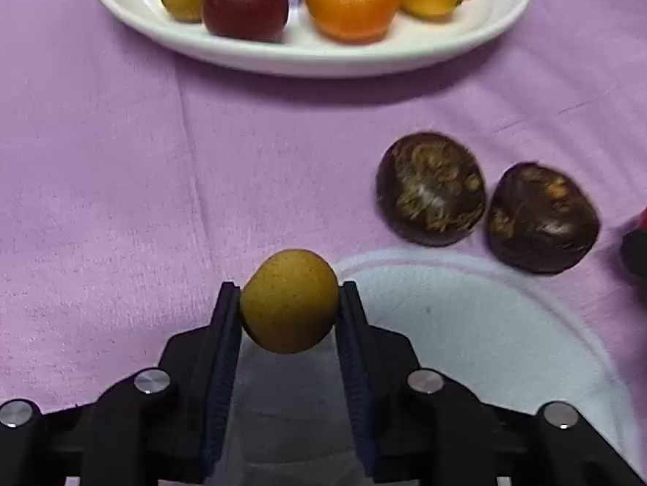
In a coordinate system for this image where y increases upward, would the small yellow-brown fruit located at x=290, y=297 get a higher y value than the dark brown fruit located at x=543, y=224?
no
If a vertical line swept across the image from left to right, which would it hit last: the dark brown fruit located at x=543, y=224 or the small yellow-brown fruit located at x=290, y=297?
the dark brown fruit
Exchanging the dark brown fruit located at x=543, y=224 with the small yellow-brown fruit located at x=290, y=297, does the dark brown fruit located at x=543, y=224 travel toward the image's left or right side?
left
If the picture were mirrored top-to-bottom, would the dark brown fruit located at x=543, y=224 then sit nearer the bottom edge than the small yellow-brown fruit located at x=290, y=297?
yes
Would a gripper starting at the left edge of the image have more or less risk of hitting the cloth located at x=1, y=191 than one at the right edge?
more
